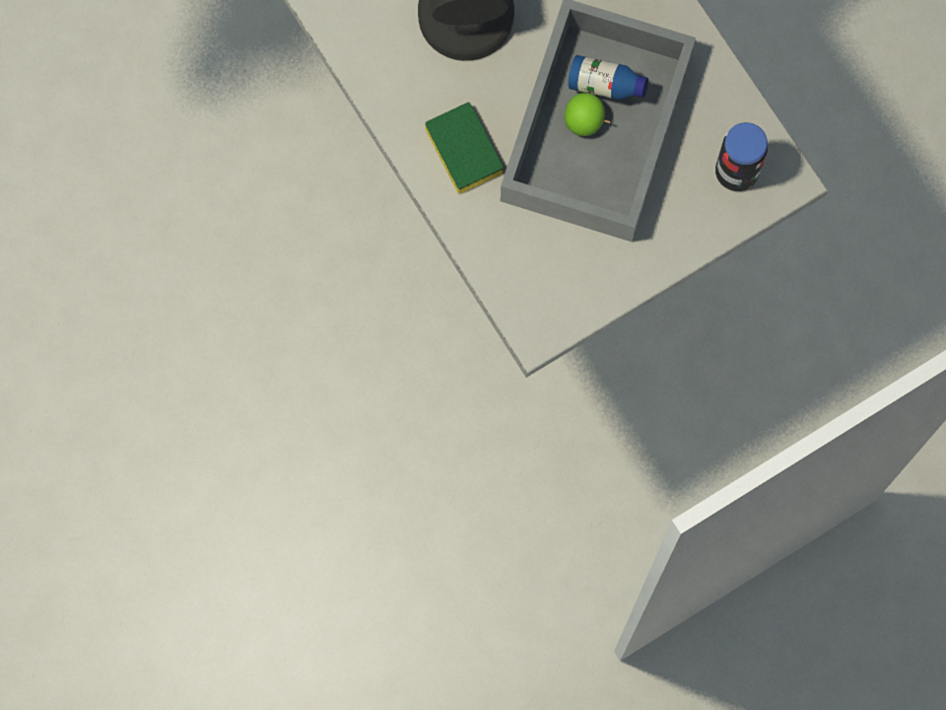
The estimated depth of the sponge located at (x=463, y=148) from the camera is 3.69 m.
Relative to the camera, the bottle located at (x=605, y=79) sits at a depth of 3.66 m.
The actual distance between the sponge located at (x=463, y=148) and pixel (x=123, y=484) is close to 1.15 m.
The distance between the lens and the jar located at (x=741, y=157) is 3.57 m.
The distance from the camera to pixel (x=148, y=90) is 4.68 m.
Given pixel (x=282, y=118) and pixel (x=509, y=26), the farther one from the lens is pixel (x=282, y=118).
The picture puts pixel (x=391, y=362) at a depth of 4.56 m.
